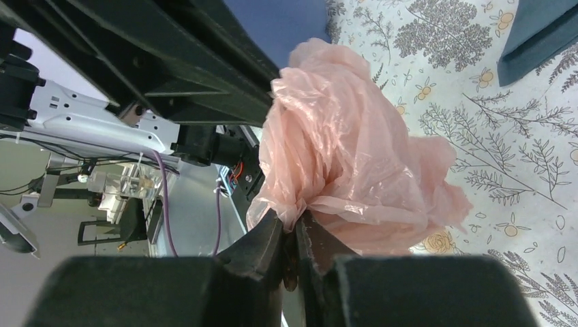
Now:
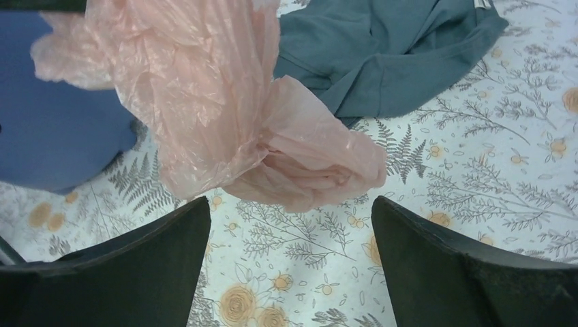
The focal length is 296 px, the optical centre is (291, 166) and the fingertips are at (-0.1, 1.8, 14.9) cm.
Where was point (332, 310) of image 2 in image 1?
[511, 254]
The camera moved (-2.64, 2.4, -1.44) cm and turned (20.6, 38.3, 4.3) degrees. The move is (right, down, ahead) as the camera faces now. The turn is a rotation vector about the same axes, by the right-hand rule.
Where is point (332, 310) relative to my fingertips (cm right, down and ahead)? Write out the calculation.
Match in image 1: (511, 254)
Lens distortion: small
Without the rotation = (511, 254) rotated by (-20.6, -38.3, -4.3) degrees = (303, 345)
Disparity in y = 345 - 310 = 35 px
Pixels from centre = 345 - 166 = 179 px
Depth = (focal length × move down - pixels from centre × move ahead) / disparity = (296 × 2.4 - 179 × (-1.44)) / 35 = (710.4 - (-257.76)) / 35 = 968.16 / 35 = 27.7 cm
Right of the camera = (x - centre x) × depth / focal length = (332 - 291) × 27.7 / 296 = 3.8 cm
Down from the camera = (y - centre y) × depth / focal length = (310 - 166) × 27.7 / 296 = 13.5 cm
From the fingertips = (right, down, depth) - fingertips = (3.8, 13.5, 27.7) - (-0.1, 1.8, 14.9) = (3.9, 11.7, 12.8) cm
Is that point where the fingertips would close? no
